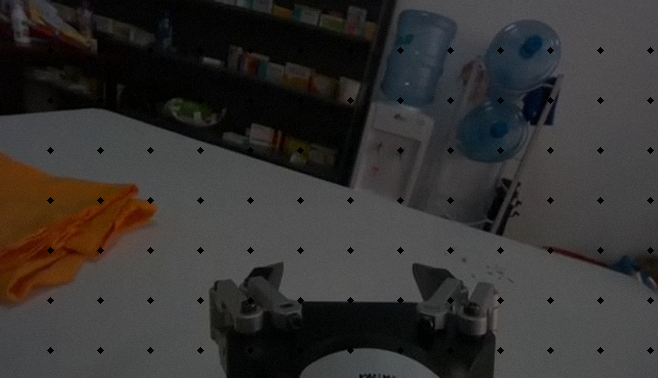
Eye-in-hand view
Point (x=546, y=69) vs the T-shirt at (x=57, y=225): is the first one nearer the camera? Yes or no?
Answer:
no
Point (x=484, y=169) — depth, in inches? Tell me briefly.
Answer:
I'd say 72.3 inches.
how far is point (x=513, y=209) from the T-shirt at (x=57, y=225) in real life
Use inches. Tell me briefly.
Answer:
Around 78.7 inches.
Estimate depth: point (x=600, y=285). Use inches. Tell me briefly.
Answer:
Maybe 22.3 inches.
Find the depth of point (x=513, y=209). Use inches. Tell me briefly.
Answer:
About 73.8 inches from the camera.
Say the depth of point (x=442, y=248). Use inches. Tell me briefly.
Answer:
Close to 22.0 inches.
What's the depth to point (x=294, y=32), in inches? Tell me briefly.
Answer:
Around 72.2 inches.
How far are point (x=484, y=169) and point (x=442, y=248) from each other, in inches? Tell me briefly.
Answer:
56.9 inches
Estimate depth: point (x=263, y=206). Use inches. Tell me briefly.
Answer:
The camera is 21.4 inches from point (x=263, y=206).
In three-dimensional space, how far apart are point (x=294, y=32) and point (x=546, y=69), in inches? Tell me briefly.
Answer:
About 48.2 inches apart.
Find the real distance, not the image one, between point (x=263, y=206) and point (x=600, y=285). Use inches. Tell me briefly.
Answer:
Straight line: 22.7 inches.
